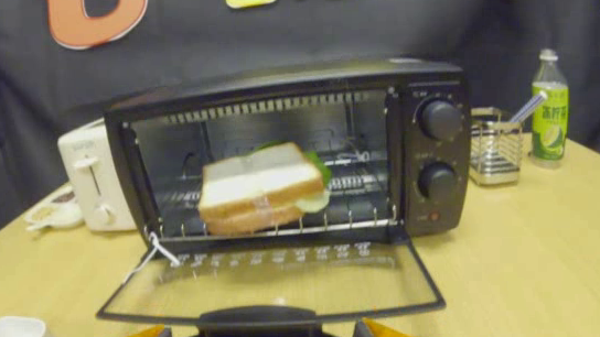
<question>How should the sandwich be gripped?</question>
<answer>Hold it gently by its sides so the bread isn't crushed and the filling stays in.</answer>
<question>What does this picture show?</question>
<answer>A black toaster oven sits open on a light wooden table with a sandwich at its opening, with a white toaster, a metal wire holder and a green-labelled bottle nearby.</answer>
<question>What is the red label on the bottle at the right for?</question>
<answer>The bottle's label is green, not red.</answer>
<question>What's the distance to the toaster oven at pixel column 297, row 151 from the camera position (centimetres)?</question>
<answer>The depth is 34.9 cm.</answer>
